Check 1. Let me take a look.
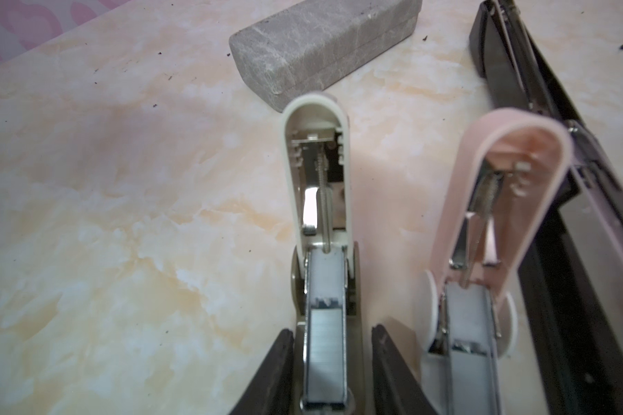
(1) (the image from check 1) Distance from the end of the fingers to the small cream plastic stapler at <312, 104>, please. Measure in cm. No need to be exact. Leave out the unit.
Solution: 8
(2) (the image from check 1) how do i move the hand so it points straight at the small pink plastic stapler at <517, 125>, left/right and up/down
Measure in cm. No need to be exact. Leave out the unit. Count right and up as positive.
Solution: (5, 8)
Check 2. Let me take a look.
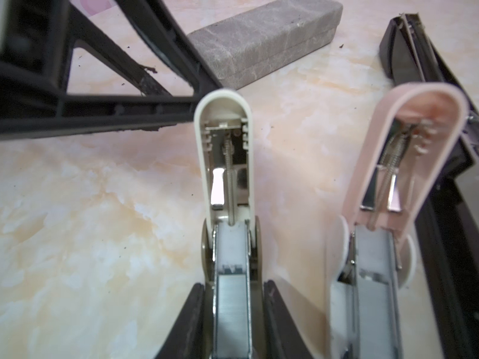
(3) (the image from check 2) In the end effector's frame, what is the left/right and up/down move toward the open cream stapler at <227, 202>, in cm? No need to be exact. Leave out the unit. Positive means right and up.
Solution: (0, 4)
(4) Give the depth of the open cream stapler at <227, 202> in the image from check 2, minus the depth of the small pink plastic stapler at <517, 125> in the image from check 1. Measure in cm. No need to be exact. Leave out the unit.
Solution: 3
